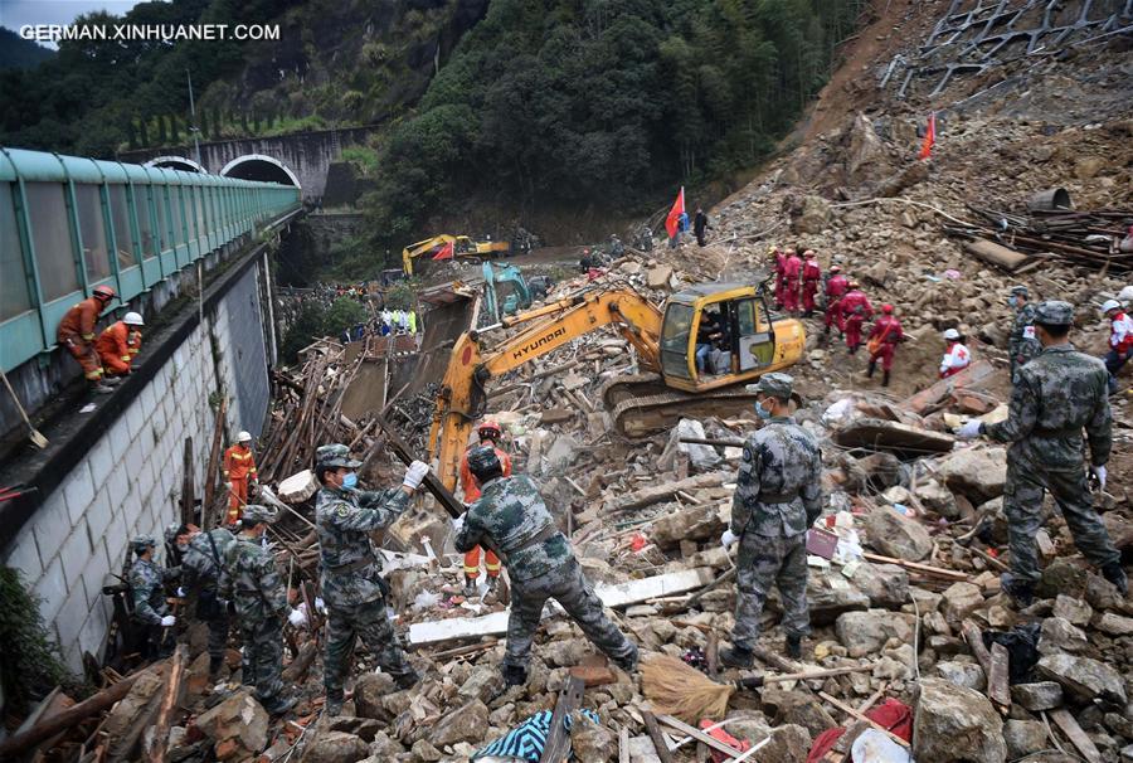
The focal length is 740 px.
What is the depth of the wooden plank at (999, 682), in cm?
392.2
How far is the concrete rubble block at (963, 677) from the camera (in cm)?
407.0
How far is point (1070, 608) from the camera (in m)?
4.297
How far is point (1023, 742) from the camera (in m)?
3.564
